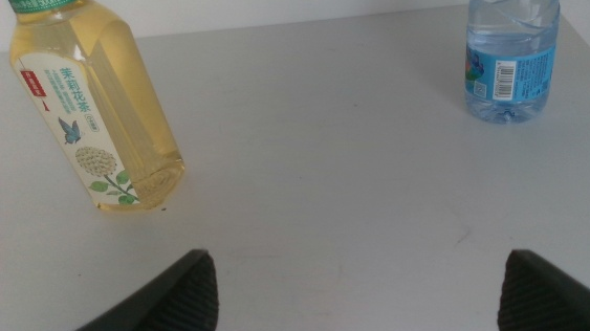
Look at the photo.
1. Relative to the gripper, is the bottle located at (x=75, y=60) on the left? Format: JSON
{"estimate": true}
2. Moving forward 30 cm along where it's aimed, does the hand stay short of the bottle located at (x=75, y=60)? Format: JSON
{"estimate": false}
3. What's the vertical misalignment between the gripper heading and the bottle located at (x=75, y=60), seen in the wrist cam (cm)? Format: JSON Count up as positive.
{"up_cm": 2.7}
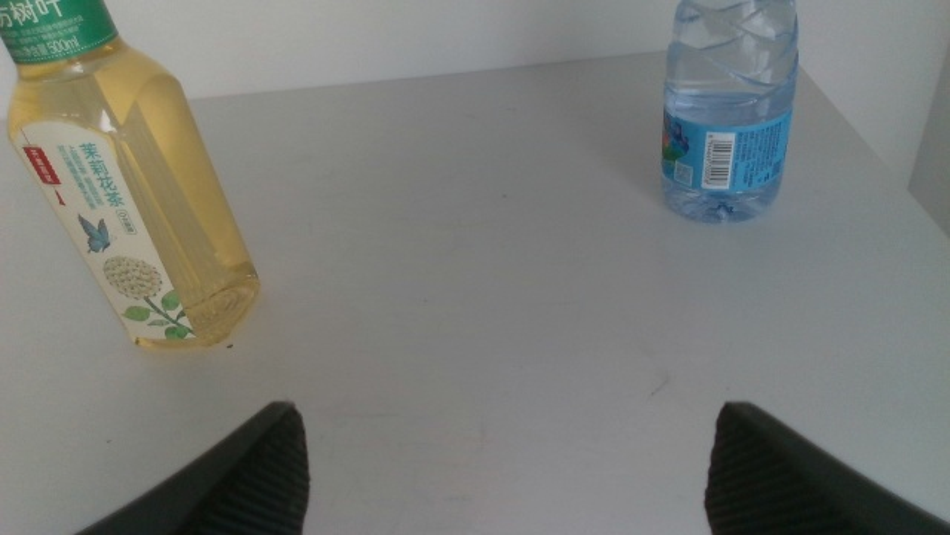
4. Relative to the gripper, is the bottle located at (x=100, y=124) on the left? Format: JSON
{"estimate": true}
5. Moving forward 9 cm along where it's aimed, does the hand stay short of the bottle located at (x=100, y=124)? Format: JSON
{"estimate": true}
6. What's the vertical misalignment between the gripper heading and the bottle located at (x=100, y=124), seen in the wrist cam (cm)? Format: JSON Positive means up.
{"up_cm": 3.1}
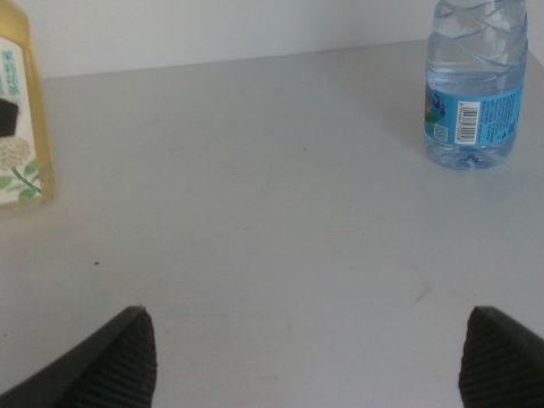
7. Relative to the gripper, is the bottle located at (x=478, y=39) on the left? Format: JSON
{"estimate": false}
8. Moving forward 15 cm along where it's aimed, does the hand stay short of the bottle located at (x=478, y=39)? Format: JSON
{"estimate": true}
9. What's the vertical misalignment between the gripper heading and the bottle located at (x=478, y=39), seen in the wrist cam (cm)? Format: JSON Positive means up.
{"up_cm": 5.5}
